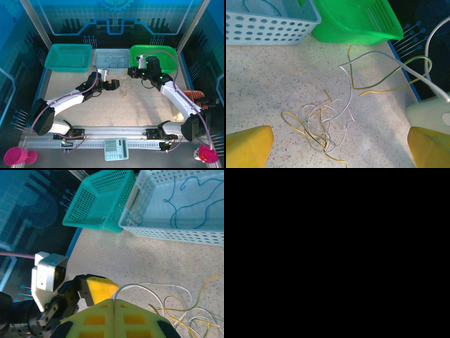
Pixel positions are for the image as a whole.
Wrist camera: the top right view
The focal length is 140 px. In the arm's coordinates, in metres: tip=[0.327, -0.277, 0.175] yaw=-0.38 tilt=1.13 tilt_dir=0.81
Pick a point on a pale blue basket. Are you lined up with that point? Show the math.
Pale blue basket: pixel (261, 28)
Going straight down, the gripper lands at: (274, 148)
Error right in the image ≈ -0.074 m
Error up in the image ≈ 0.160 m
Image right, in the arm's axes = (cos(yaw), sin(yaw)) = (cos(-0.38), sin(-0.38)) = (0.929, -0.371)
Image up, in the arm's axes = (-sin(yaw), cos(yaw)) = (0.371, 0.929)
Move = error right × image right + error up × image up = -0.074 × (0.929, -0.371) + 0.160 × (0.371, 0.929) = (-0.009, 0.176) m
New position = tip + move = (0.327, -0.277) + (-0.009, 0.176) = (0.318, -0.101) m
Length of the move = √((-0.009)² + 0.176²) = 0.176 m
Lined up (within 0.02 m)? 0.176 ≥ 0.02, so no
